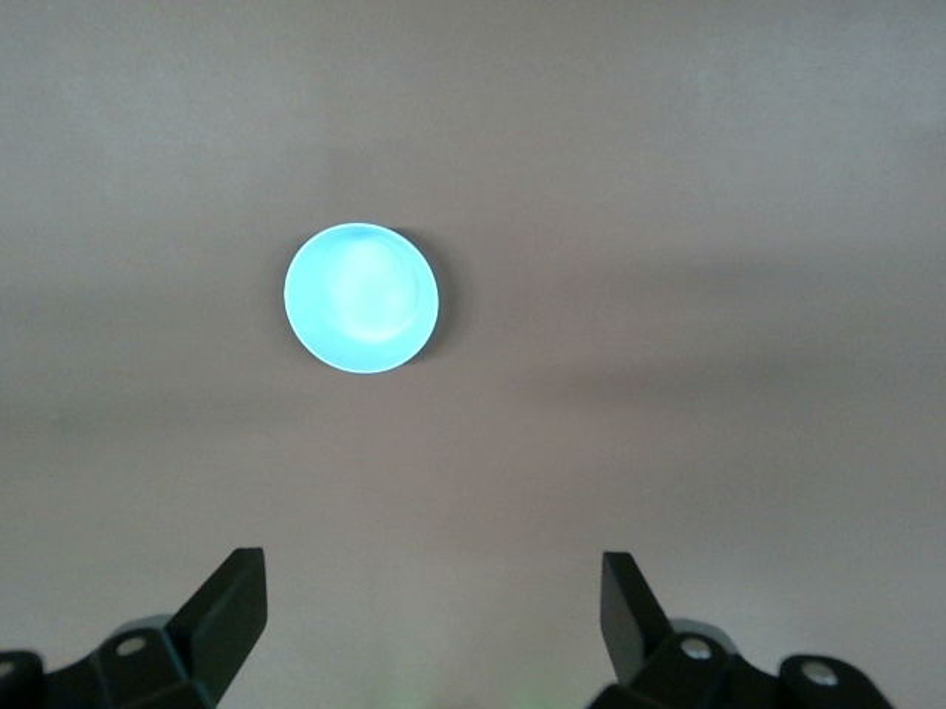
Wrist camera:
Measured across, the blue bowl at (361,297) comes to 0.12 metres.
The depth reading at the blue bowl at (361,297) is 0.49 metres.
